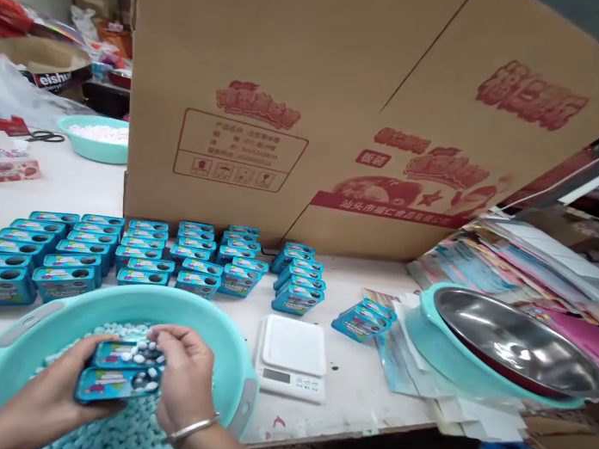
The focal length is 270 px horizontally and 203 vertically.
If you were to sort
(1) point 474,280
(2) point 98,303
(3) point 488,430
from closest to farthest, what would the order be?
(2) point 98,303 → (3) point 488,430 → (1) point 474,280

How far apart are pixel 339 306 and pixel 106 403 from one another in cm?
58.4

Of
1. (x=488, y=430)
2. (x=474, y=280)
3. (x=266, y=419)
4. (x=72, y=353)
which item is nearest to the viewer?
(x=72, y=353)

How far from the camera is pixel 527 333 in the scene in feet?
2.148

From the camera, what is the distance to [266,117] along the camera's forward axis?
1.622 feet

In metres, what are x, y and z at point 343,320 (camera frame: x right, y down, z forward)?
(0.095, 0.283, 0.603)

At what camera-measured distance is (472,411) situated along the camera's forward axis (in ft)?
1.730

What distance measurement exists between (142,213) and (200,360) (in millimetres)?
472

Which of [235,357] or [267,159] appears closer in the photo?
[235,357]

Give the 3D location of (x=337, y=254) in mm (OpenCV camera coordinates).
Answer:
(114, 130, 897)

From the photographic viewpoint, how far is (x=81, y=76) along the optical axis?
1.436m

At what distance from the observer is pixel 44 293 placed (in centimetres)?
35.5

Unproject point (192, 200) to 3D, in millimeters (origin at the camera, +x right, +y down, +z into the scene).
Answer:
(-248, -74, 594)

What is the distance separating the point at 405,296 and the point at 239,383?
572mm

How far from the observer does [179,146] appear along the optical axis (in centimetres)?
48.7

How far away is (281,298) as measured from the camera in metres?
0.580

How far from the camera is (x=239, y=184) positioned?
589mm

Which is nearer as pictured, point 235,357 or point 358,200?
point 235,357

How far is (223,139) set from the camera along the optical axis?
1.648ft

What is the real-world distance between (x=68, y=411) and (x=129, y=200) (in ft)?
1.633

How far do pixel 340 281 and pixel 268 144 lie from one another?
544mm

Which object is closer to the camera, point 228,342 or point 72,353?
point 72,353

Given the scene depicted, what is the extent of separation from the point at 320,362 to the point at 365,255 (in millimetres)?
523
